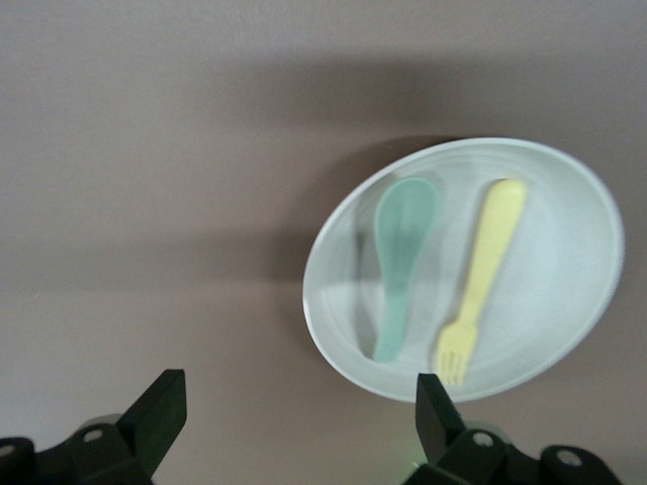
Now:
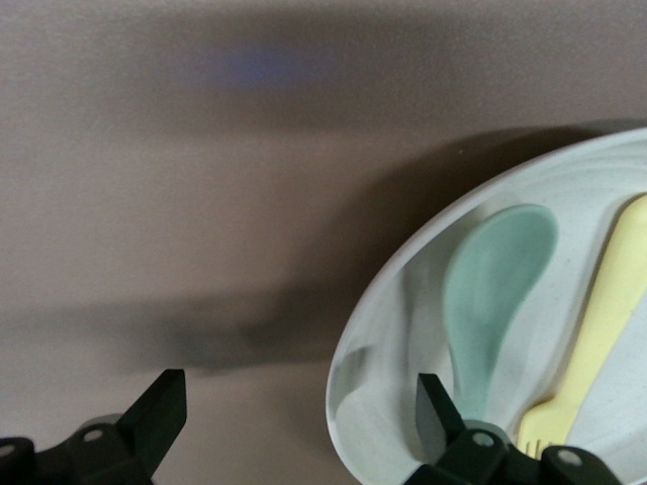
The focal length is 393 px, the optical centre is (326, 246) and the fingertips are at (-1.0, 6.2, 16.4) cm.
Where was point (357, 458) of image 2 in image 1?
[327, 347]
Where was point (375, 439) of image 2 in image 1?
[337, 335]
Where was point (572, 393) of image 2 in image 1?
[471, 315]
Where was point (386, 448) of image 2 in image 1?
[345, 343]
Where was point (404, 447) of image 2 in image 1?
[358, 344]
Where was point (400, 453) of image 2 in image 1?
[355, 348]
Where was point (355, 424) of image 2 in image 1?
[323, 321]
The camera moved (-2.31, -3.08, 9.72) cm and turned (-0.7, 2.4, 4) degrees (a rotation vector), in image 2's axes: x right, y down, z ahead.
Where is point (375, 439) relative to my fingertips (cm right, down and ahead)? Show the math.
Match in image 1: (337, 335)
Lens distortion: small
With the camera's turn undone = (337, 335) rotated by (0.7, -2.4, -4) degrees = (327, 330)
Disparity in y = 330 - 439 = -109 px
Pixels from centre = 330 - 246 = 84 px
Depth = (focal length * move down - pixels from centre * move ahead) / disparity = (393 * (-3.08) - 84 * 9.72) / (-109) = (-1210.44 - 816.48) / (-109) = -2026.92 / (-109) = 18.6 cm
Right of the camera = (x - centre x) * depth / focal length = (375 - 326) * 18.6 / 393 = 2.3 cm
Down from the camera = (y - centre y) * depth / focal length = (439 - 246) * 18.6 / 393 = 9.1 cm
Offset = (right, down, depth) - fingertips = (2.3, 9.1, 18.6) - (-1.0, 6.2, 16.4) = (3.3, 2.9, 2.2) cm
Is that point where the fingertips would close? no
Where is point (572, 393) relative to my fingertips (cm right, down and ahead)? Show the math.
Match in image 1: (471, 315)
Lens distortion: small
With the camera's turn undone = (471, 315) rotated by (0.7, -2.4, -4) degrees = (457, 300)
Disparity in x = 457 - 572 = -115 px
Pixels from centre = 457 - 326 = 131 px
Depth = (focal length * move right - pixels from centre * move ahead) / disparity = (393 * (-2.31) - 131 * 9.72) / (-115) = (-907.83 - 1273.32) / (-115) = -2181.15 / (-115) = 19.0 cm
Right of the camera = (x - centre x) * depth / focal length = (572 - 326) * 19.0 / 393 = 11.9 cm
Down from the camera = (y - centre y) * depth / focal length = (393 - 246) * 19.0 / 393 = 7.1 cm
Offset = (right, down, depth) - fingertips = (11.9, 7.1, 19.0) - (-1.0, 6.2, 16.4) = (12.9, 0.9, 2.6) cm
Is that point where the fingertips would close? no
